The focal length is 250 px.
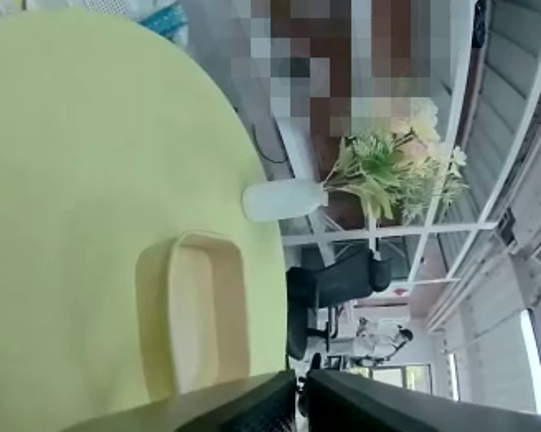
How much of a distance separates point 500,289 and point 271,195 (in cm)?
409.4

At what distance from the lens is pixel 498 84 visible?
115.9cm

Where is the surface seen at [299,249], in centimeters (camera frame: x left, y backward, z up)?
(-36.5, -314.3, -42.8)

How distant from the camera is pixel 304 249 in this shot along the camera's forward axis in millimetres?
3250

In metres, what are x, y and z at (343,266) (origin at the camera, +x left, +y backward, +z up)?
(-0.543, -1.766, -0.368)

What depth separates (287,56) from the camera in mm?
1225

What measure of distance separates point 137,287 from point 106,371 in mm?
71

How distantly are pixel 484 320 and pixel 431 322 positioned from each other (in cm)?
127.7

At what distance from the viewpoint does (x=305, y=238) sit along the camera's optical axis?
7.066 feet

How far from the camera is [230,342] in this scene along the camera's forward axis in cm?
26.1

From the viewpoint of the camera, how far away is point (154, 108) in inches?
9.62

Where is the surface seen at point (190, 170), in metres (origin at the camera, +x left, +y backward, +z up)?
(0.093, -0.292, 0.054)

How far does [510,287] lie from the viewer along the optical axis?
2.366 m

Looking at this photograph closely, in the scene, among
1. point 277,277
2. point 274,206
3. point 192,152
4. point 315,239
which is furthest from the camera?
point 315,239

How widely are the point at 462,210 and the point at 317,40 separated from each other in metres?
1.924

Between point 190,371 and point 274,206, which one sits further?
point 274,206

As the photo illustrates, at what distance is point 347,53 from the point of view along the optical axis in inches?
60.47

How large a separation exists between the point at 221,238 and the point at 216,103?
23.1 centimetres

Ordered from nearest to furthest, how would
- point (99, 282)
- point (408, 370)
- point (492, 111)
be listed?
point (99, 282)
point (492, 111)
point (408, 370)

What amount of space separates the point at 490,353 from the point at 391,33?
14.806 feet

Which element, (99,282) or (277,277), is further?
(277,277)

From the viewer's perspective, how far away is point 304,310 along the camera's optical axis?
73.13 inches

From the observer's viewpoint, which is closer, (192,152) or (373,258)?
(192,152)
